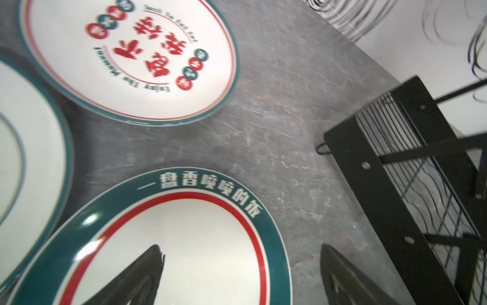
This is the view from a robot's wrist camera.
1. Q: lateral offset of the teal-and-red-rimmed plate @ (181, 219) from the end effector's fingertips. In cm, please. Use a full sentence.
To line the gripper up with the teal-and-red-rimmed plate @ (181, 219), it needs to move 5.7 cm left.
